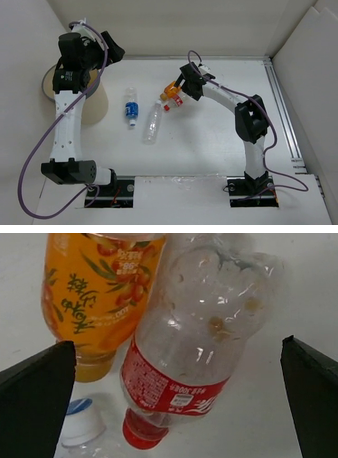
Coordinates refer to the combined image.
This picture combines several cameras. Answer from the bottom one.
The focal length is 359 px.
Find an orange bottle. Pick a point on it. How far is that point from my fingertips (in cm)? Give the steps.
Where the fingertips would meet: pixel (178, 346), depth: about 14.9 cm
Orange bottle: pixel (94, 285), depth: about 18.2 cm
Forward = object depth - fingertip depth = 18.2 - 14.9 = 3.3 cm
Right of the fingertips: about -4.4 cm
Down from the fingertips: about -2.7 cm
Straight-line distance = sqrt(forward^2 + right^2 + down^2) = sqrt(3.3^2 + (-4.4)^2 + (-2.7)^2) = 6.1 cm
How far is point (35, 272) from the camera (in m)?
0.274
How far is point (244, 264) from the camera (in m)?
0.166
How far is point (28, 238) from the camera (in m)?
0.268
